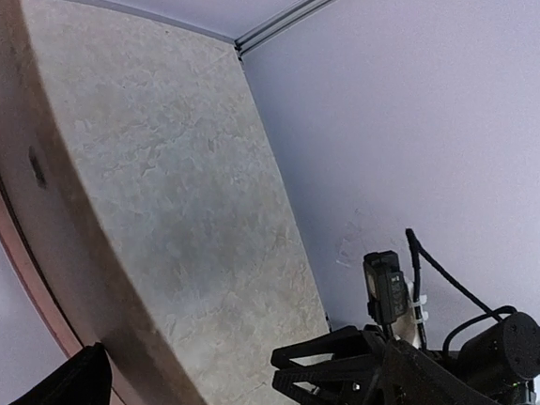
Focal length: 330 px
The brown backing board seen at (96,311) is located 1.9 in from the end effector's fingertips.
